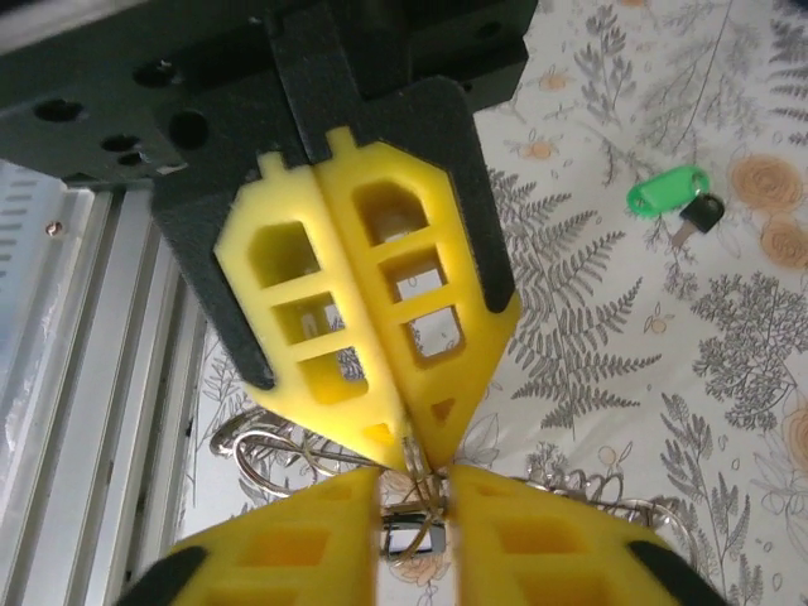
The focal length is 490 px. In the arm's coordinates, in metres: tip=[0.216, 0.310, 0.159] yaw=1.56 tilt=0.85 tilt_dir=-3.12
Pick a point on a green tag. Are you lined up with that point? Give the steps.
Green tag: pixel (674, 188)
Spot straight below the gripper: (421, 508)
Gap right in the picture: about 0.148 m
Gap up in the picture: about 0.165 m
Picture right, in the arm's axes = (cos(yaw), sin(yaw)) = (cos(1.56), sin(1.56)) = (0.011, 1.000)
Picture up, in the arm's axes = (-sin(yaw), cos(yaw)) = (-1.000, 0.011)
Move = gap right * picture right + gap up * picture up = 0.148 * (0.011, 1.000) + 0.165 * (-1.000, 0.011) = (-0.163, 0.150) m
Target = tip + move = (0.216, 0.310) + (-0.163, 0.150) = (0.053, 0.460) m
Distance to move = sqrt((-0.163)^2 + 0.150^2) = 0.222 m
Lined up (within 0.02 m)? 0.222 >= 0.02, so no
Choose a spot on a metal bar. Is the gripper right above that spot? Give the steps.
Metal bar: pixel (80, 466)
Spot straight below the gripper: (421, 508)
Gap right in the picture: about -0.170 m
Gap up in the picture: about 0.021 m
Picture right, in the arm's axes = (cos(yaw), sin(yaw)) = (cos(1.56), sin(1.56)) = (0.011, 1.000)
Picture up, in the arm's axes = (-sin(yaw), cos(yaw)) = (-1.000, 0.011)
Move = gap right * picture right + gap up * picture up = -0.170 * (0.011, 1.000) + 0.021 * (-1.000, 0.011) = (-0.023, -0.170) m
Target = tip + move = (0.216, 0.310) + (-0.023, -0.170) = (0.193, 0.140) m
Distance to move = sqrt((-0.023)^2 + (-0.170)^2) = 0.172 m
Lined up (within 0.02 m)? 0.172 >= 0.02, so no
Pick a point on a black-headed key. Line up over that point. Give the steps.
Black-headed key: pixel (702, 213)
Spot straight below the gripper: (421, 508)
Gap right in the picture: about 0.161 m
Gap up in the picture: about 0.149 m
Picture right, in the arm's axes = (cos(yaw), sin(yaw)) = (cos(1.56), sin(1.56)) = (0.011, 1.000)
Picture up, in the arm's axes = (-sin(yaw), cos(yaw)) = (-1.000, 0.011)
Move = gap right * picture right + gap up * picture up = 0.161 * (0.011, 1.000) + 0.149 * (-1.000, 0.011) = (-0.147, 0.163) m
Target = tip + move = (0.216, 0.310) + (-0.147, 0.163) = (0.069, 0.473) m
Distance to move = sqrt((-0.147)^2 + 0.163^2) = 0.219 m
Already lined up (within 0.02 m)? 0.219 >= 0.02, so no
